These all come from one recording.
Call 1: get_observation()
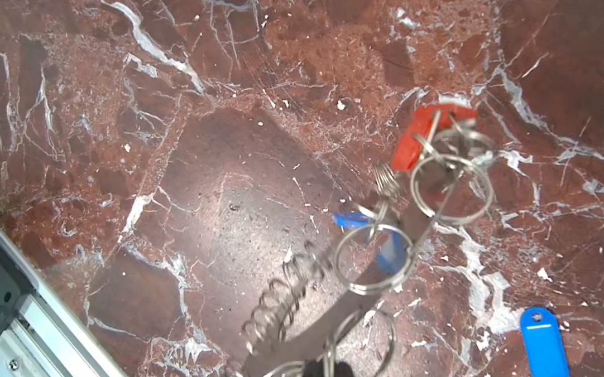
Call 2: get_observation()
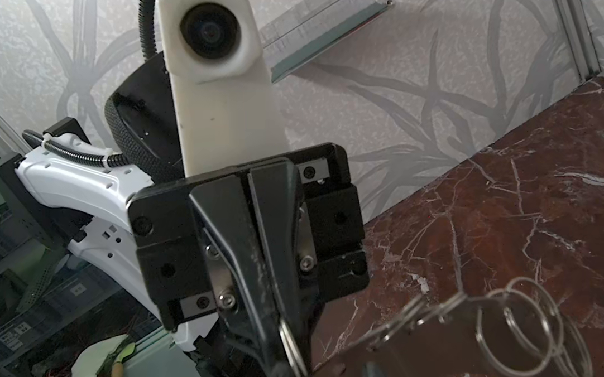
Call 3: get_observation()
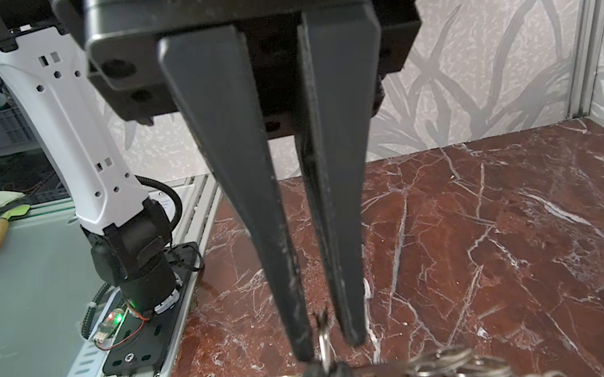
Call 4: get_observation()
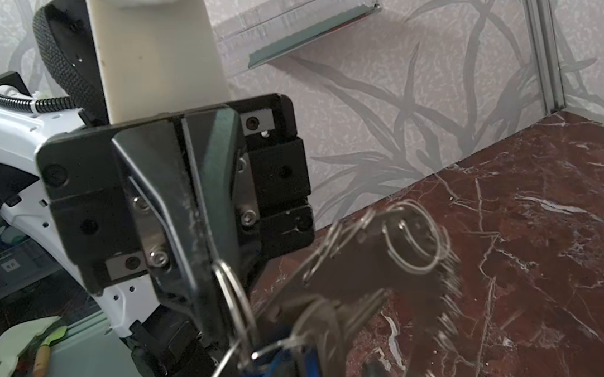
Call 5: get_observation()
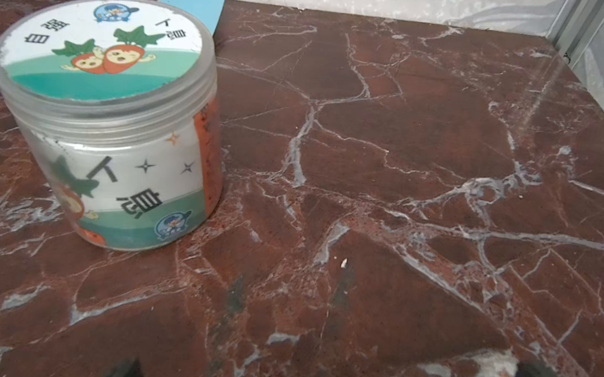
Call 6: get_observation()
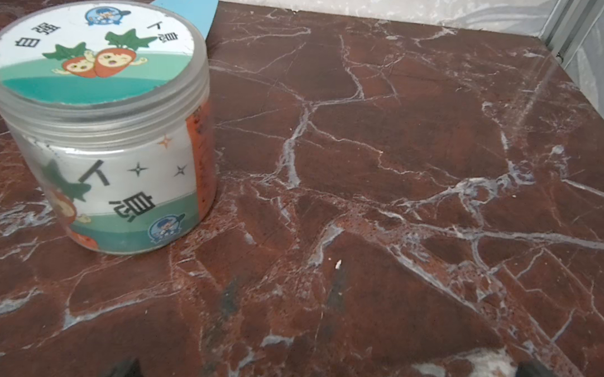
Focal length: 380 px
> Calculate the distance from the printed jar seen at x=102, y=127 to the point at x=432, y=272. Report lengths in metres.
0.172 m or so.
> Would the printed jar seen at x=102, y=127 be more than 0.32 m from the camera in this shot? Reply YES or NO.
NO
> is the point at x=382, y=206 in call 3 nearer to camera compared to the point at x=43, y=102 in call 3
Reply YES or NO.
NO
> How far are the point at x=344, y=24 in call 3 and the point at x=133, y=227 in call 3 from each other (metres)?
Approximately 0.413 m.
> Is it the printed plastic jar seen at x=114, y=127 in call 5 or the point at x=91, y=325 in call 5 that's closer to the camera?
Closer: the printed plastic jar seen at x=114, y=127 in call 5
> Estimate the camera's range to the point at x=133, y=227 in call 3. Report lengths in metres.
0.444 m from the camera.
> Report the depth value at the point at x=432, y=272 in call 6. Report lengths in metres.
The depth is 0.207 m.
